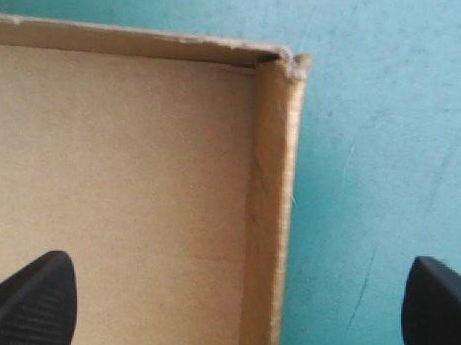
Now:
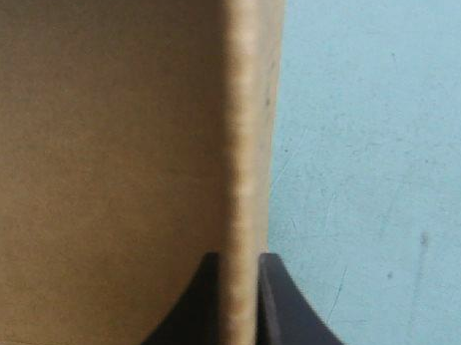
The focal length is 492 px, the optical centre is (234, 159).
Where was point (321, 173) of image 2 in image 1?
[327, 114]
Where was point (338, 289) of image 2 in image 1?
[358, 288]
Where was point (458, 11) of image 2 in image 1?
out of view
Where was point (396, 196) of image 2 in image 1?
[453, 140]
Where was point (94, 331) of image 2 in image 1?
out of view
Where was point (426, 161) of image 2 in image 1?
out of view
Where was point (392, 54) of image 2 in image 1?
out of view
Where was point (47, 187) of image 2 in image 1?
out of view
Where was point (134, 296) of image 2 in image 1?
out of view
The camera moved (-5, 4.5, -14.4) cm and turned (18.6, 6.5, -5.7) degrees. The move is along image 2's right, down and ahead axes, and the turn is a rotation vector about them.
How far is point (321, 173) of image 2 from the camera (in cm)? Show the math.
Same point in image 1: (327, 114)
Lens distortion: small
Corrected for the turn = (327, 114) rotated by (-18.6, -6.5, 5.7) degrees = (267, 282)
Parallax in y = 282 - 173 = 109 px
Pixels from centre = 282 - 159 = 123 px
Depth = (focal length * move down - pixels from centre * move ahead) / parallax = (492 * 4.5 - 123 * (-14.4)) / 109 = (2214 - (-1771.2)) / 109 = 3985.2 / 109 = 36.6 cm
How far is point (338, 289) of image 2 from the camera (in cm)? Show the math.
Same point in image 1: (358, 288)
Lens distortion: small
Corrected for the turn = (358, 288) rotated by (-18.6, -6.5, 5.7) degrees = (291, 488)
Parallax in y = 488 - 289 = 199 px
Pixels from centre = 488 - 159 = 329 px
Depth = (focal length * move down - pixels from centre * move ahead) / parallax = (492 * 4.5 - 329 * (-14.4)) / 199 = (2214 - (-4737.6)) / 199 = 6951.6 / 199 = 34.9 cm
